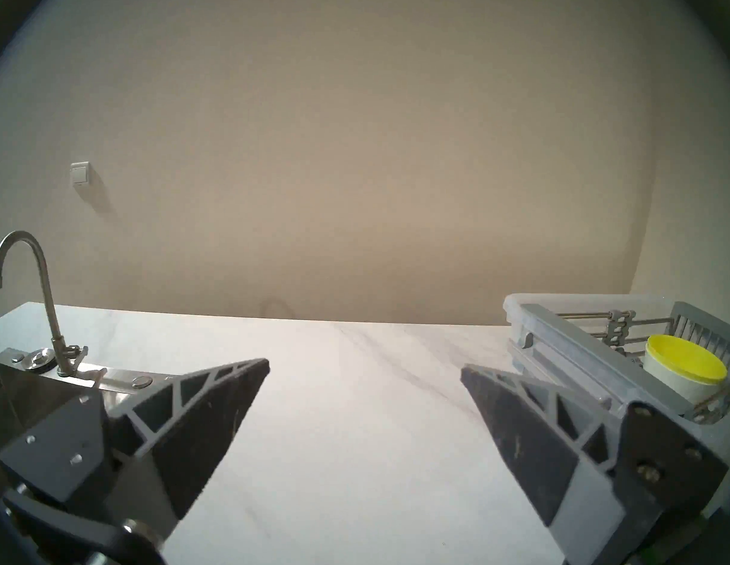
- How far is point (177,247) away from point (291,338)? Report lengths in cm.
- 57.8 centimetres
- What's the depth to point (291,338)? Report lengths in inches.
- 27.4 inches
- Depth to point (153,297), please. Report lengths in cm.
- 98.6 centimetres
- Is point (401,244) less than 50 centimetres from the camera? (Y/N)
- N
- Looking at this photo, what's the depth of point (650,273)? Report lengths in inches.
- 42.3 inches
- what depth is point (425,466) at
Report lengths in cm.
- 38.2 centimetres
